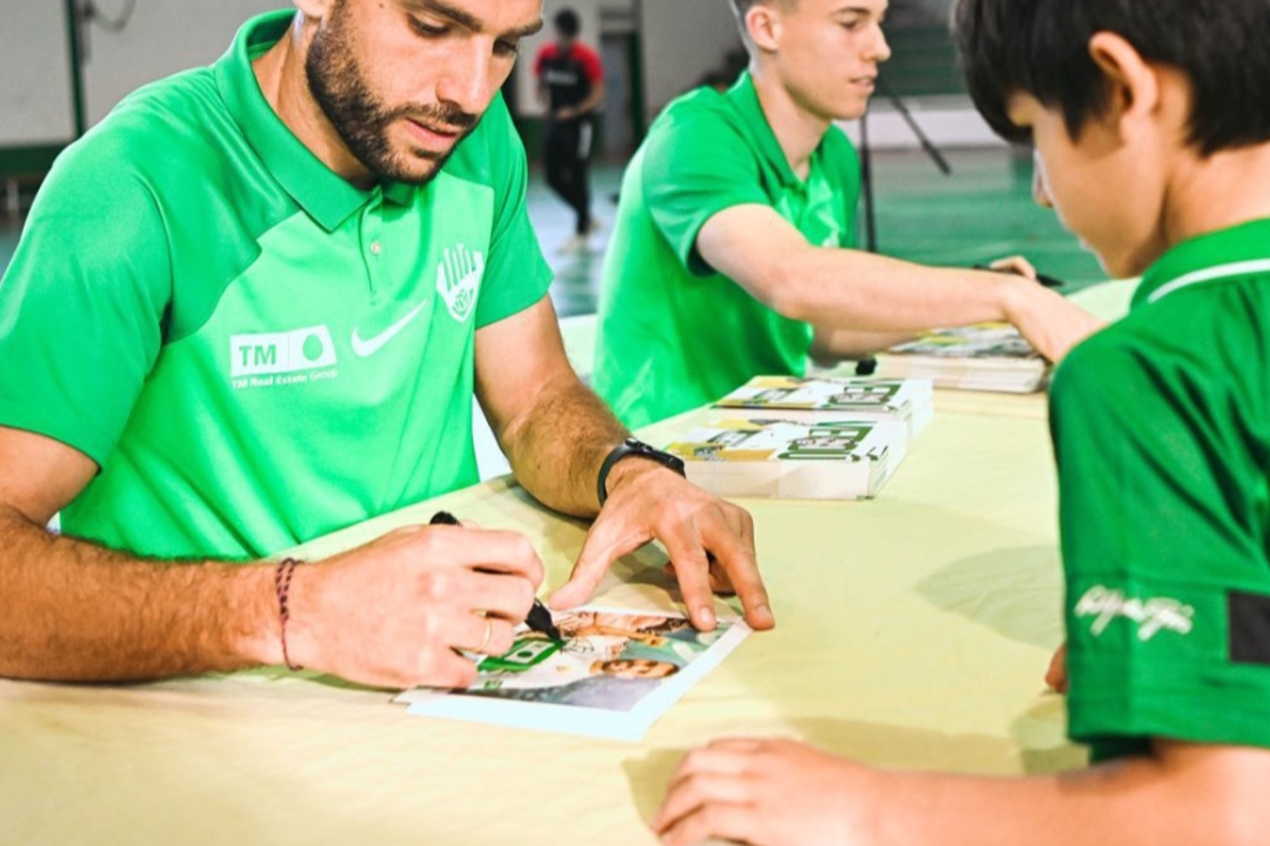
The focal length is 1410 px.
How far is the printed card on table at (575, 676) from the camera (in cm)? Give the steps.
Endpoints: (404, 700), (747, 629)
Physical span ≈ 26.8 cm
Span in the image = √((747 − 404)² + (700 − 629)²) = 350 px
Depth = focal length × physical span ÷ span in the image = 1410 × 26.8 ÷ 350 = 108.0 cm
